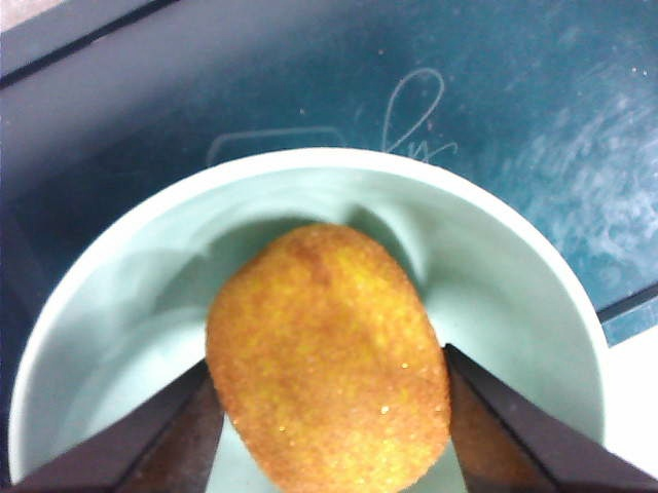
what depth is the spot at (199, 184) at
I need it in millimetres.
roughly 84 millimetres
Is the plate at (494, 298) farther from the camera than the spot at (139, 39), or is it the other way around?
the spot at (139, 39)
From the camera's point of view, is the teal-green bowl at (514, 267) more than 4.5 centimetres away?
yes
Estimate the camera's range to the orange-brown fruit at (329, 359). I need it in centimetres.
roughly 9.7 centimetres
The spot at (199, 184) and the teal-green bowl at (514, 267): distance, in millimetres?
roughly 65 millimetres
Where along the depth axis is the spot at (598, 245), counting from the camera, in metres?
roughly 0.151 metres
